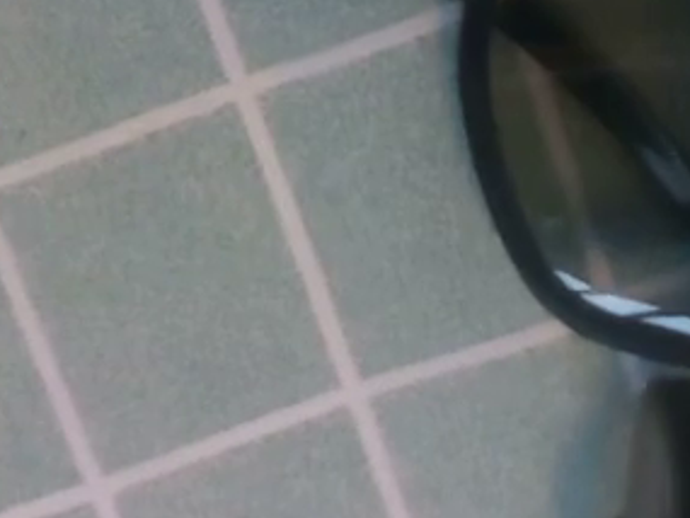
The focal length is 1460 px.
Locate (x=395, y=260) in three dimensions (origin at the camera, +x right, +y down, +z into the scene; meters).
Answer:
(0.008, 0.000, 0.221)

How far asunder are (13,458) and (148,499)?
0.022 metres

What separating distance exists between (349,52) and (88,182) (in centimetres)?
4.3

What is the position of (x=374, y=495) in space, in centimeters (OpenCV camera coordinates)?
(0.4, 3.6, 22.8)

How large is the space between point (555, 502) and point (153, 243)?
0.074 m

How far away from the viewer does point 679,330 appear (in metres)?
0.224

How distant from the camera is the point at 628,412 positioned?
227 millimetres

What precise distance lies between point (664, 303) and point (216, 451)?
2.82 inches

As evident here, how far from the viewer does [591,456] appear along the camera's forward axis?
0.749ft

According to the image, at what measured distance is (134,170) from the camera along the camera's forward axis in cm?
21.6

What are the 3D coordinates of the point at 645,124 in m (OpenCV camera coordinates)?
(0.044, -0.020, 0.217)

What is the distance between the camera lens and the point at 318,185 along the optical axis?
0.218m

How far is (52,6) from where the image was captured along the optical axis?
0.691 ft

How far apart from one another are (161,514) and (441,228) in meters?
0.062

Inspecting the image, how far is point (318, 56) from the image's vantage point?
0.703 feet

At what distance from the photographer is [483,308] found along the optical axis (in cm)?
22.3

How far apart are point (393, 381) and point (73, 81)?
0.066 meters

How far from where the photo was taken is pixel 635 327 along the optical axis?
0.732 ft
